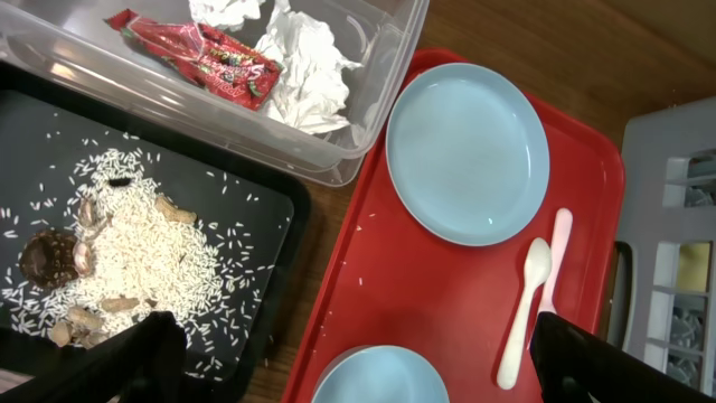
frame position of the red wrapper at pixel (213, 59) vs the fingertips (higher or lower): higher
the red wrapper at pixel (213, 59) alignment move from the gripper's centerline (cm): left by 12.1, then up by 4.6
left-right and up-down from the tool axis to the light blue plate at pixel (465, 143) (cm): right by 11.2, then down by 4.0
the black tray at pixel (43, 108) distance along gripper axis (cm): 21.3
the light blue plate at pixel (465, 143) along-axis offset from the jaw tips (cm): 29.8
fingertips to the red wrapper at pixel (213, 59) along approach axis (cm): 25.1
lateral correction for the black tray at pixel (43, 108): left
